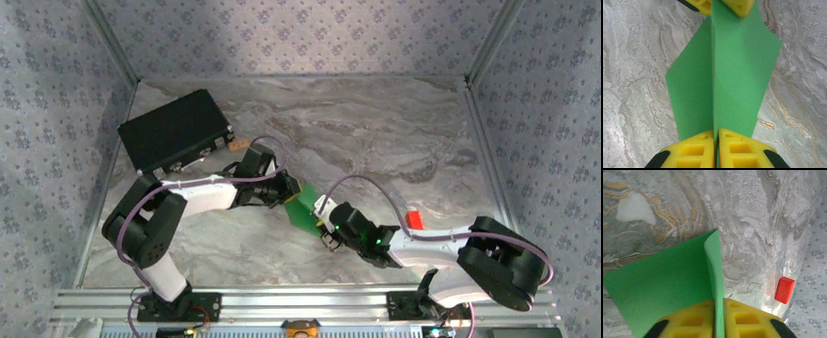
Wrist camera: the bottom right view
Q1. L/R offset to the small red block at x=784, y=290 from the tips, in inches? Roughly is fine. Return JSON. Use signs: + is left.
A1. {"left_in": -7}

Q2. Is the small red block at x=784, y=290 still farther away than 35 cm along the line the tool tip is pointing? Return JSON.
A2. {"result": false}

